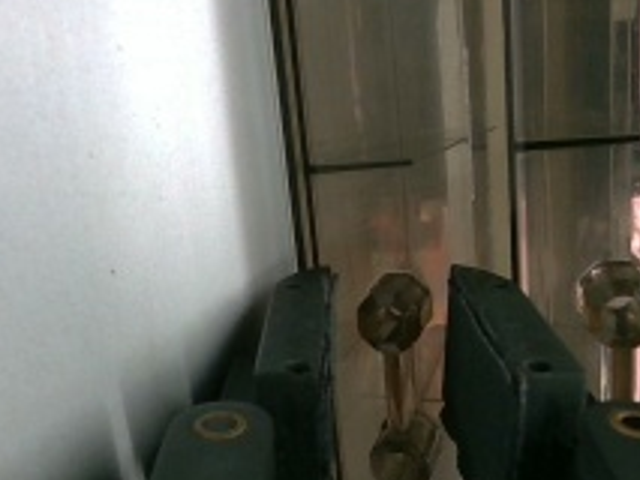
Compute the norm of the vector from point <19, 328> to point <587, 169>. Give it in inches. Looks like 3.1 in.
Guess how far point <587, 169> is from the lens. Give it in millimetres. Close to 95 mm.
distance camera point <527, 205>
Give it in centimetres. Close to 9.9 cm.
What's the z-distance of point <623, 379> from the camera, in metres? Close to 0.087 m.
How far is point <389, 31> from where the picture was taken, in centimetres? About 10.1 cm.
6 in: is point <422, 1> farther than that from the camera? No.
